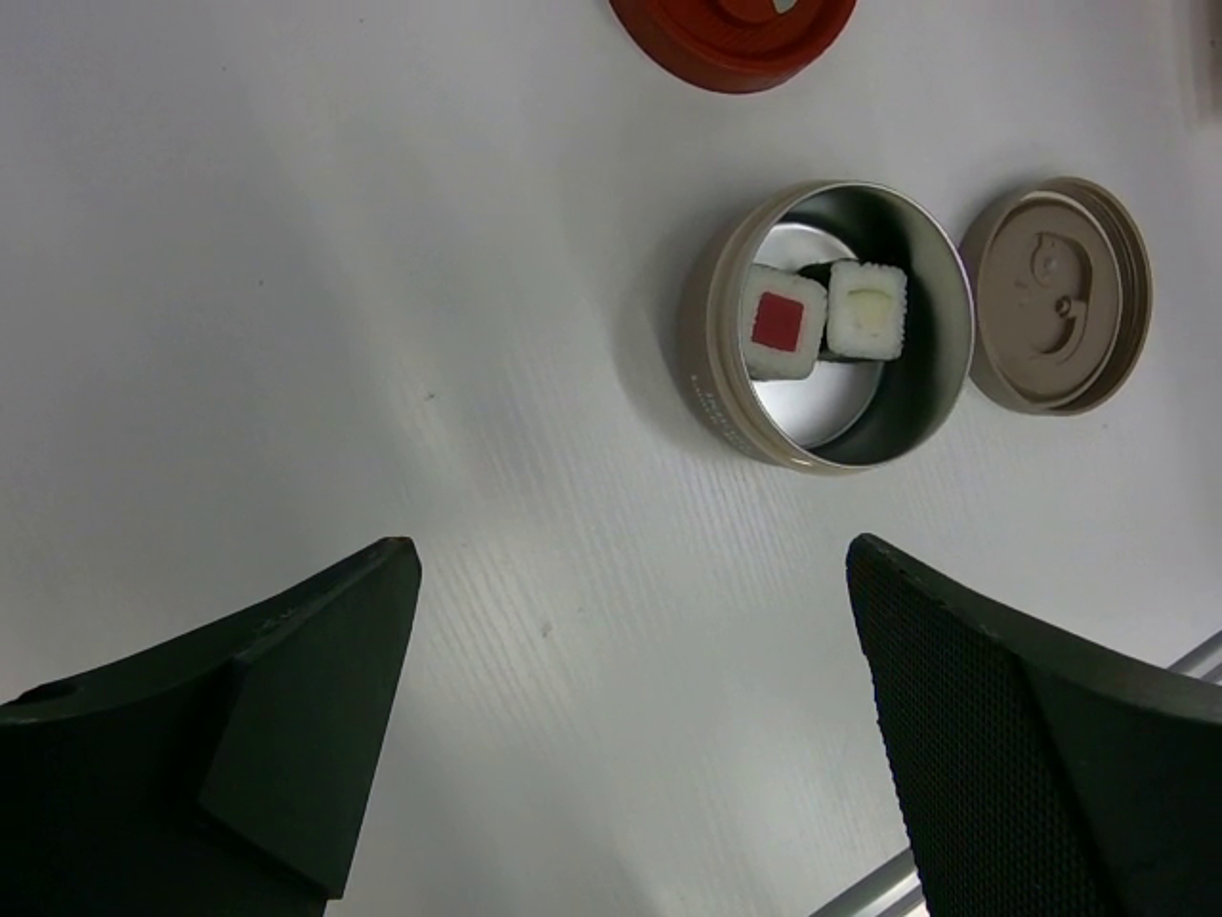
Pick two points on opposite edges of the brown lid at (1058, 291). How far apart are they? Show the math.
Actual span ≈ 11.6 cm
Endpoints: (1050, 183), (1068, 413)
Apparent span = √((1068 − 1050)² + (413 − 183)²) = 231 px
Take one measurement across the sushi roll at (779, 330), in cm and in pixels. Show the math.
Actual span ≈ 4.2 cm
Endpoints: (772, 380), (789, 274)
Apparent span = √((789 − 772)² + (380 − 274)²) = 107 px
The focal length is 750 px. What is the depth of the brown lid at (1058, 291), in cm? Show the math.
Distance = focal length × actual span ÷ apparent span = 750 × 11.6 ÷ 231 = 37.7 cm
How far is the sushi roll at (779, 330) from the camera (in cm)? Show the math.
Distance = focal length × actual span ÷ apparent span = 750 × 4.2 ÷ 107 = 29.4 cm
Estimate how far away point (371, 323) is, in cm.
27.3
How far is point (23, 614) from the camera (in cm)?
24.2
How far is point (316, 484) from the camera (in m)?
0.270
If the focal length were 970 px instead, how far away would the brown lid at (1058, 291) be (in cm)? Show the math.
Distance = focal length × actual span ÷ apparent span = 970 × 11.6 ÷ 231 = 48.7 cm
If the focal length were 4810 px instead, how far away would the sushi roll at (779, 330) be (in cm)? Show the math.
Distance = focal length × actual span ÷ apparent span = 4810 × 4.2 ÷ 107 = 188.8 cm
